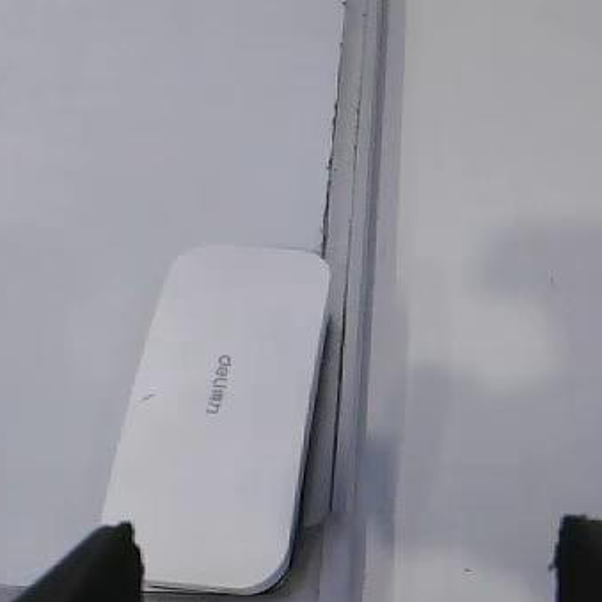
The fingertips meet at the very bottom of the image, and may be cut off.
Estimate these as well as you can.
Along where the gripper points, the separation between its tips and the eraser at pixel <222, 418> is 0.159 m.
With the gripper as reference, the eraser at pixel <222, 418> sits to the left.
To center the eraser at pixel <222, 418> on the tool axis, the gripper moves 0.037 m to the left and 0.053 m down.
